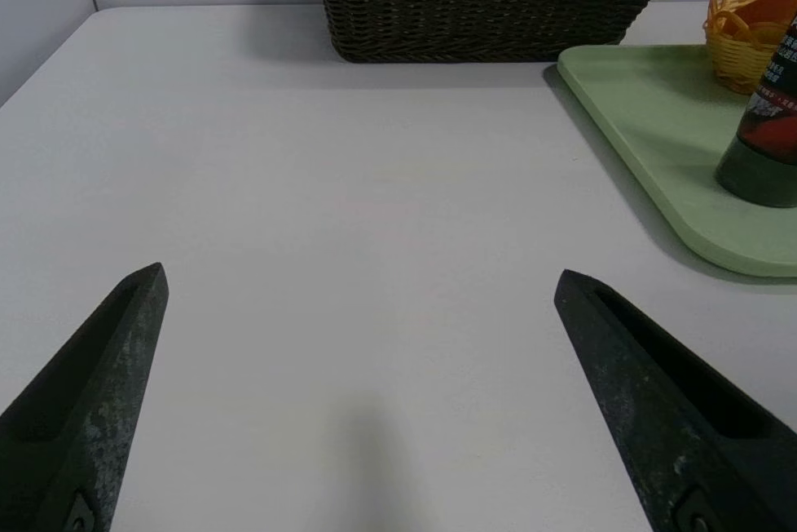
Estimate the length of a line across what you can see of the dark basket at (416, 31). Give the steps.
Physical size ≈ 23.3 cm
Opposite edges: (330, 31), (625, 31)
Apparent size = 625 − 330 = 295 px
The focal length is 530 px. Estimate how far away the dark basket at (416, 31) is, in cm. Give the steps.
Distance from the camera = focal length × physical size / apparent size = 530 × 23.3 / 295 = 41.9 cm
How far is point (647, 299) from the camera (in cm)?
24.1
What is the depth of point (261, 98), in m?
0.40
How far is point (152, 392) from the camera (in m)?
0.21
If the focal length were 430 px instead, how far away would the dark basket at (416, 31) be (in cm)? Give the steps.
Distance from the camera = focal length × physical size / apparent size = 430 × 23.3 / 295 = 34.0 cm
